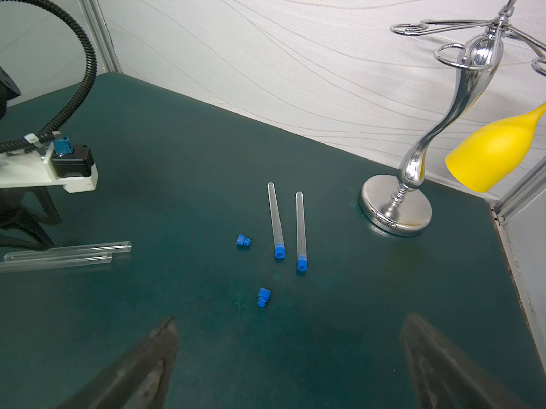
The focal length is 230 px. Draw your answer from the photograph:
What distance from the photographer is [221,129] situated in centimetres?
61.0

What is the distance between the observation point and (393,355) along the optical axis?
29.9cm

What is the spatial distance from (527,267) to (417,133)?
322 millimetres

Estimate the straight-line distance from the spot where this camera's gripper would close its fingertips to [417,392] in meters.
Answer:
0.052

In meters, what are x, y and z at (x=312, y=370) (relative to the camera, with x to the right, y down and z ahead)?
(0.049, 0.190, 0.283)

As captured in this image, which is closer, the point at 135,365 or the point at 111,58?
the point at 135,365

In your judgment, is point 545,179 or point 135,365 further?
point 545,179

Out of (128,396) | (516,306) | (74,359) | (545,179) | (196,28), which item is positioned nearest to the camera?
(128,396)

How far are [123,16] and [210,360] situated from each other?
82.4 cm

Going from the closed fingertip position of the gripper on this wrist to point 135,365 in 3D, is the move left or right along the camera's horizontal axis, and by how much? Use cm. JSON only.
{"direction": "left", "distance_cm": 4.9}

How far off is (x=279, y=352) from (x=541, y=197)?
0.592 meters

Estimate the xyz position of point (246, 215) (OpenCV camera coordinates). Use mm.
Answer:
(-47, 18, 430)

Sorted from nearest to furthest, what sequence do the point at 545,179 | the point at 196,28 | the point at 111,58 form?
the point at 545,179 → the point at 196,28 → the point at 111,58

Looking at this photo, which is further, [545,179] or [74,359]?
[545,179]

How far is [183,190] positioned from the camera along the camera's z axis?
0.456 meters

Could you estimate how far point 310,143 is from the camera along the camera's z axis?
609mm

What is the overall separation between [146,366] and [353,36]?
0.564 m

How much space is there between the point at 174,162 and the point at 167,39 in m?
0.364

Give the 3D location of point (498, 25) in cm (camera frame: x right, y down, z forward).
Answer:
(27.9, -20.6, 25.8)

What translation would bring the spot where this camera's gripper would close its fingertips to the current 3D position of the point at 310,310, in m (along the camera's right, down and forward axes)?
(0.047, 0.093, 0.232)

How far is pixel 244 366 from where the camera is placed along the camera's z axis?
281mm

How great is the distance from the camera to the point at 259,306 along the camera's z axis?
0.324 m

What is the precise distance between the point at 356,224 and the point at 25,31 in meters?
0.873

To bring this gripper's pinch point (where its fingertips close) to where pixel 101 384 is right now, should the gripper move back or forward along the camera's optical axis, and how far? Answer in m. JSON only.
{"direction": "back", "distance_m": 0.031}

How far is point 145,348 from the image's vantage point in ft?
0.258

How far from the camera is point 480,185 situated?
351mm

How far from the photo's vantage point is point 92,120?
576 mm
